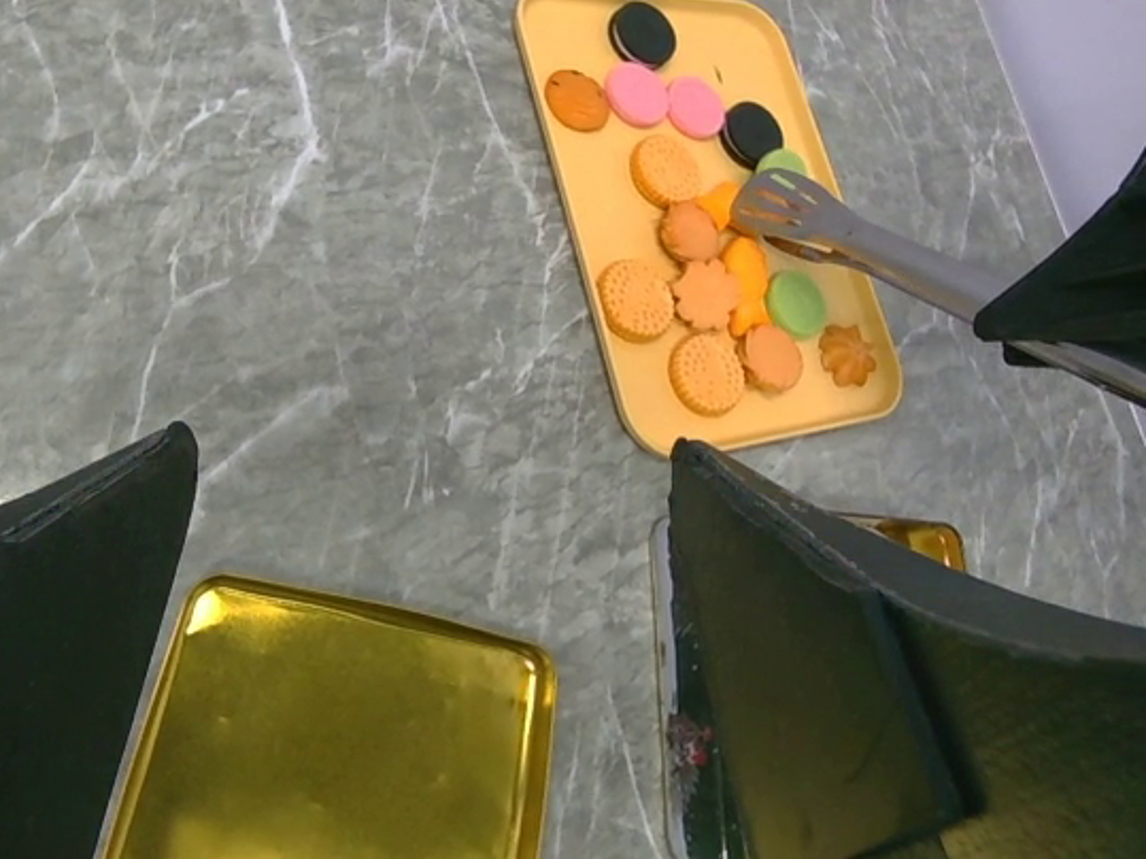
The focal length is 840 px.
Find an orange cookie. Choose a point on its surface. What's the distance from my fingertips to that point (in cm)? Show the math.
Where the fingertips would meet: pixel (429, 453), depth ≈ 14.9 cm
Orange cookie: pixel (632, 294), depth ≈ 47.2 cm
Ahead = object depth - fingertip depth = 47.2 - 14.9 = 32.3 cm
Right of the fingertips ≈ 10.2 cm
Down from the fingertips ≈ -5.1 cm
Straight-line distance = √(ahead² + right² + down²) = √(32.3² + 10.2² + (-5.1)²) = 34.3 cm
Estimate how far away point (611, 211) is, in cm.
49.9
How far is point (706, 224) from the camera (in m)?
0.50
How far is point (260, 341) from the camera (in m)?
0.40
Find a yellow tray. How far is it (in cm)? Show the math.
Location: (322, 726)
Edge pixels: (150, 714), (550, 754)
Apparent size = √((550 - 150)² + (754 - 714)²) = 402 px
Physical size ≈ 17.6 cm
Distance = focal length × physical size / apparent size = 840 × 17.6 / 402 = 36.8 cm
